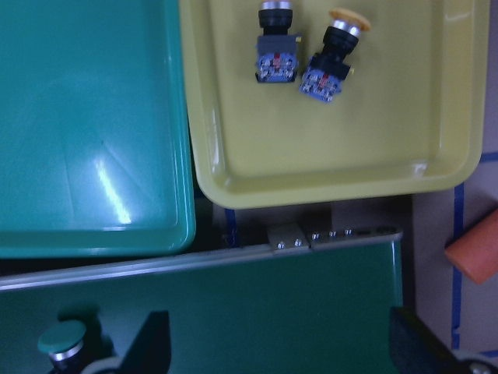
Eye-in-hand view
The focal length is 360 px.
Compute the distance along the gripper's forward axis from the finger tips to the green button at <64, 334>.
Approx. 5.5 in.
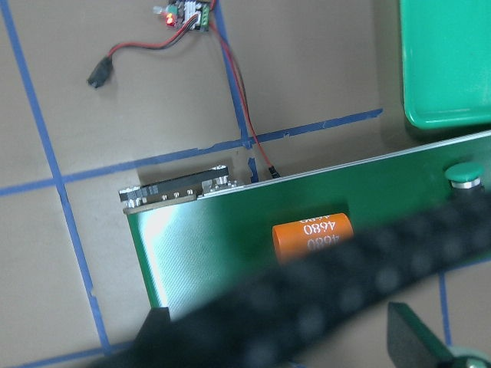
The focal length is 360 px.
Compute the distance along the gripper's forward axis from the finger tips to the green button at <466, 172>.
Approx. 10.2 in.
